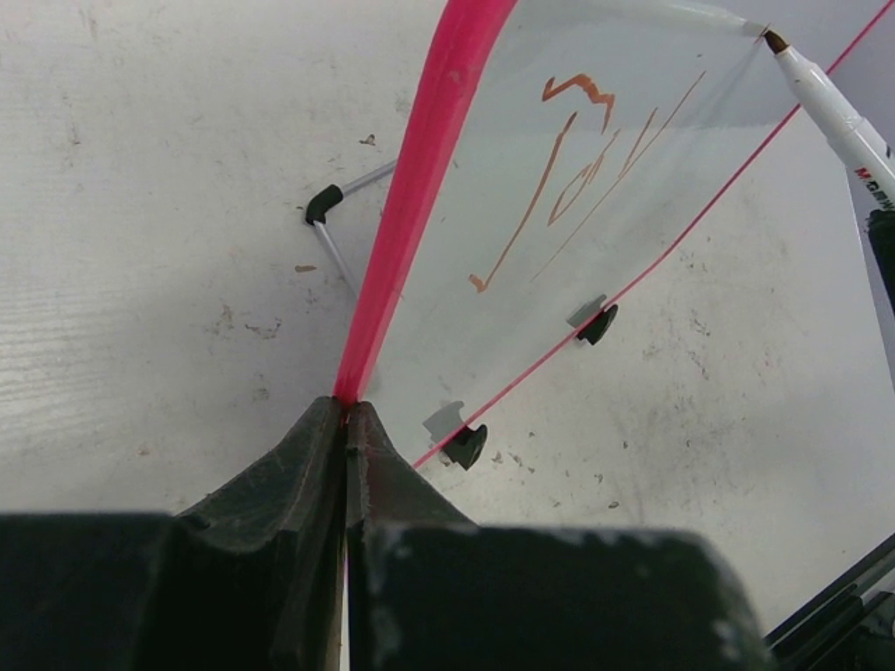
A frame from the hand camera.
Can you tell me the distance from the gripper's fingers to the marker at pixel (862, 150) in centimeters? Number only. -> 16.2
